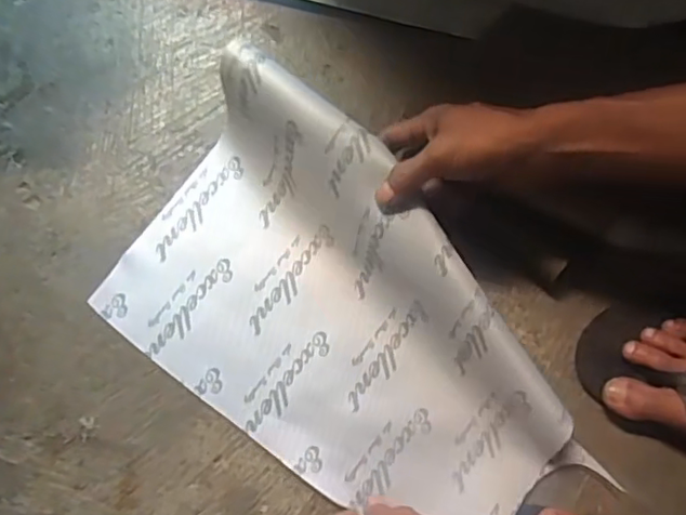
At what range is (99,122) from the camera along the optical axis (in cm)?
62.6

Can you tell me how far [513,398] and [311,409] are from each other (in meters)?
0.169

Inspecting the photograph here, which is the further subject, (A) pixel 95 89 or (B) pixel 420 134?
(A) pixel 95 89

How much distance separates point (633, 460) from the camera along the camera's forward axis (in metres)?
0.537

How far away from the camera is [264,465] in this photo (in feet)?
1.801

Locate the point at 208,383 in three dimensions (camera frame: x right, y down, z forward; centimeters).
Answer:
(-11.7, 10.9, 56.6)

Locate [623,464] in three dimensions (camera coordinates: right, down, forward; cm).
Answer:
(23.5, 17.3, 53.7)

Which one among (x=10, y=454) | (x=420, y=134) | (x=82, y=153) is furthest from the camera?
(x=82, y=153)

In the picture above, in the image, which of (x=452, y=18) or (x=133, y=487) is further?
(x=452, y=18)

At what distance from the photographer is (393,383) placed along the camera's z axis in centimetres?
56.0

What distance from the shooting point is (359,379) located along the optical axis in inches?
22.09

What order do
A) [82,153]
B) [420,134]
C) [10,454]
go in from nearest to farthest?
1. [420,134]
2. [10,454]
3. [82,153]

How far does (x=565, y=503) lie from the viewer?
53.1cm

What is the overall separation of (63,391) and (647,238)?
20.84 inches

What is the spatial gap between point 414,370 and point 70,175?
36.3 centimetres

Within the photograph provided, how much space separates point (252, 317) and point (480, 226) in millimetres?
218

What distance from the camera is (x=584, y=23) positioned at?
61.3 centimetres

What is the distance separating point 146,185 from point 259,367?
201 millimetres

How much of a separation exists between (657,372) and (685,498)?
10.7 centimetres

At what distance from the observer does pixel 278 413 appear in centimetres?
55.6

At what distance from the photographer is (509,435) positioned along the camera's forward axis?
1.779ft

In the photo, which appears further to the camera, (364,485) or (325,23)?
(325,23)

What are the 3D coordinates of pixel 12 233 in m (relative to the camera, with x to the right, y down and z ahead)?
(-0.300, -0.022, 0.601)
